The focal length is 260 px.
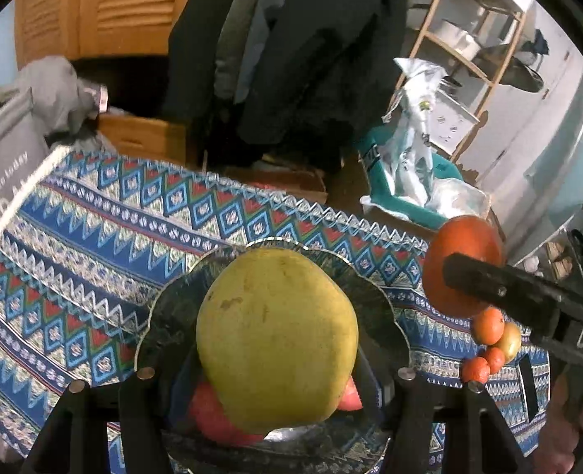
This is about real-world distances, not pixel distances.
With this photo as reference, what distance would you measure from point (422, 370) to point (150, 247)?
1.132 ft

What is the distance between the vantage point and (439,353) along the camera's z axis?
0.900 feet

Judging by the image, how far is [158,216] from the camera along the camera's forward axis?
268 mm

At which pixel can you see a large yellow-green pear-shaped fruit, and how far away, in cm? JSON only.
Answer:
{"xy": [276, 338], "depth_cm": 7.2}

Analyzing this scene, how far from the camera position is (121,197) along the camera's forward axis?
264 millimetres

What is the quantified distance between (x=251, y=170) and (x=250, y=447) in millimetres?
689

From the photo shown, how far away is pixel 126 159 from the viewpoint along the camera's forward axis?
11.00 inches

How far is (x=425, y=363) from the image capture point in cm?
24.8

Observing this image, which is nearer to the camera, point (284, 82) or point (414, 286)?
point (414, 286)

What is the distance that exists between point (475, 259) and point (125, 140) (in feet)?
2.820

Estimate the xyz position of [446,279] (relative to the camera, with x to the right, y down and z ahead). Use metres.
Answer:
(0.086, 0.021, 0.120)

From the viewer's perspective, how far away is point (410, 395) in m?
0.060

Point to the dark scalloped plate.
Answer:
[169, 321]

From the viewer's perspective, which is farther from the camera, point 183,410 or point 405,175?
point 405,175

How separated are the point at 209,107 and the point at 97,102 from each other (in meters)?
0.430

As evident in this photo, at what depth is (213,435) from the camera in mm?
137

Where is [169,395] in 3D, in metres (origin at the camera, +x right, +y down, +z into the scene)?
(-0.037, 0.048, 0.060)

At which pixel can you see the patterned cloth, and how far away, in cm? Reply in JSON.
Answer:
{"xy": [111, 234], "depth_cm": 24.1}

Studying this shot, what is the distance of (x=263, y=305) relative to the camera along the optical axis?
3.03 inches

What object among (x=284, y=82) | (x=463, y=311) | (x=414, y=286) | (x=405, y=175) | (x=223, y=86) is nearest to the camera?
(x=463, y=311)
